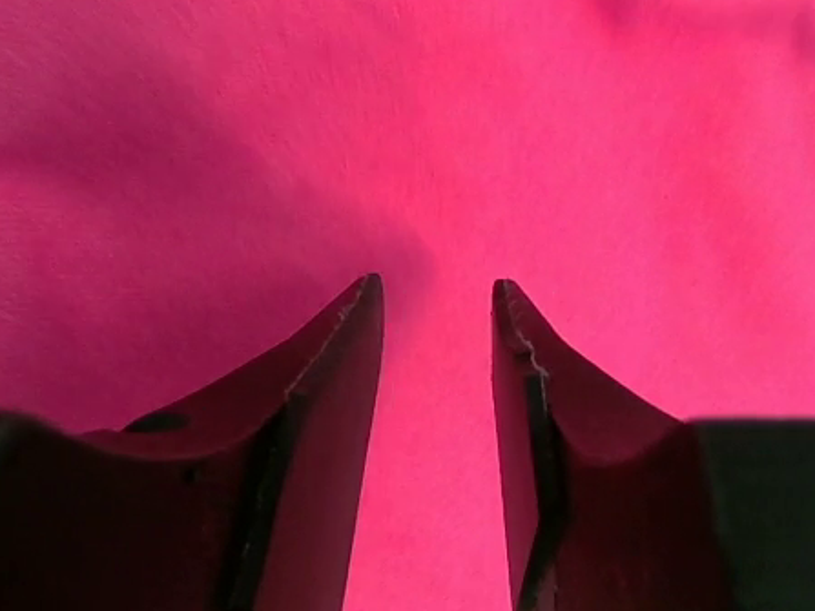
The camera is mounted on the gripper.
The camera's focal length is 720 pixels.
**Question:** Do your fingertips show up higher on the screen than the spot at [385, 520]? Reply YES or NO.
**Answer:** YES.

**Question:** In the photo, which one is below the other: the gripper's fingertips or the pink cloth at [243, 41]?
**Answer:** The gripper's fingertips.

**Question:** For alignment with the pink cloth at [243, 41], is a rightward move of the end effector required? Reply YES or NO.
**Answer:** NO.

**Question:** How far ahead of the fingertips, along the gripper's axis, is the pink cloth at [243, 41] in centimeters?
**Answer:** 2.7 cm.

